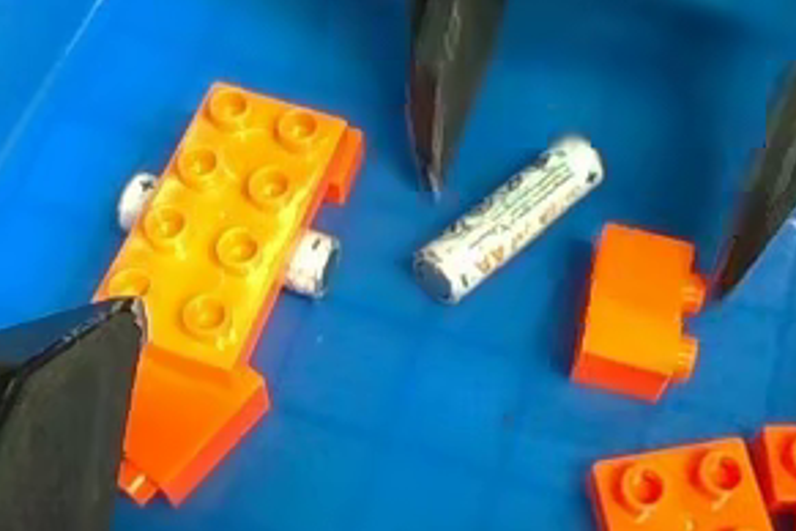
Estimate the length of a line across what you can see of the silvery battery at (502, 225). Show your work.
Physical size ≈ 4.4 cm
Edges: (424, 288), (595, 151)
Size in the image = √((595 − 424)² + (288 − 151)²) = 219 px
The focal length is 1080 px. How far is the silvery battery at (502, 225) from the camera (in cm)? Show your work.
Depth = focal length × physical size / size in the image = 1080 × 4.4 / 219 = 21.7 cm
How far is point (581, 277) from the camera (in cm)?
21.8
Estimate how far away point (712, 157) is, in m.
0.23
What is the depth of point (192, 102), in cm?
23.5
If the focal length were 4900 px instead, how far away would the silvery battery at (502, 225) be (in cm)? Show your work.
Depth = focal length × physical size / size in the image = 4900 × 4.4 / 219 = 98.4 cm
